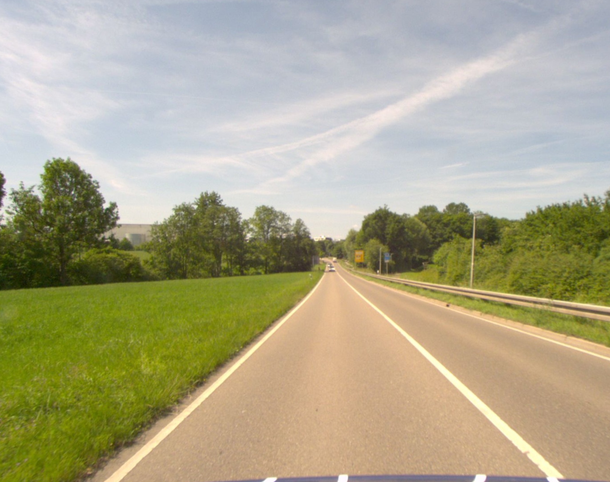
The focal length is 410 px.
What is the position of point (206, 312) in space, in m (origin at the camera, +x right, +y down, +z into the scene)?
(-3.80, 2.89, 16.45)

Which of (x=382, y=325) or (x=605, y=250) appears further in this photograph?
(x=605, y=250)

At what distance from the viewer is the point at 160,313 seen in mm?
17021

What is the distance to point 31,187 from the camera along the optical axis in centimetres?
5409

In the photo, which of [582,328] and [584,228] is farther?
[584,228]

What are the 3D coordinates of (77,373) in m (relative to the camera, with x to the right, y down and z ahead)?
(-3.51, 2.09, 6.60)

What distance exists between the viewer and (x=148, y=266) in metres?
74.2

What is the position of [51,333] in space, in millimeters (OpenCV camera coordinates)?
(-6340, 2395, 10864)

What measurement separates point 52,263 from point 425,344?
59.2 metres

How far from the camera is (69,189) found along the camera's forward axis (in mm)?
59696

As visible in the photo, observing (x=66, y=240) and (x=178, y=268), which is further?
(x=178, y=268)

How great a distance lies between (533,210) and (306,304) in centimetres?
1692

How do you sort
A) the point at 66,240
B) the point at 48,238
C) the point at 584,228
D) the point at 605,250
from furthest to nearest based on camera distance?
1. the point at 48,238
2. the point at 66,240
3. the point at 584,228
4. the point at 605,250

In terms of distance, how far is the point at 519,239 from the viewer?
22.2 metres

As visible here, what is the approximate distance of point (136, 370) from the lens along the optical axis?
664 cm

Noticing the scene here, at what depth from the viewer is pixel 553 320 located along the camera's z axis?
32.8 feet

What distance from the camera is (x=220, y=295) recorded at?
27.6 m

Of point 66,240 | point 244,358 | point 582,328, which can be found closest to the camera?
point 244,358

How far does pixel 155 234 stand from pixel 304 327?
72525mm

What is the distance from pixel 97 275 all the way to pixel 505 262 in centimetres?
5504

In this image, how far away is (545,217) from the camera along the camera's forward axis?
2352 cm

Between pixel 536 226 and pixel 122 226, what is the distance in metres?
55.9

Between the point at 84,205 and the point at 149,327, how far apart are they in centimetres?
5335
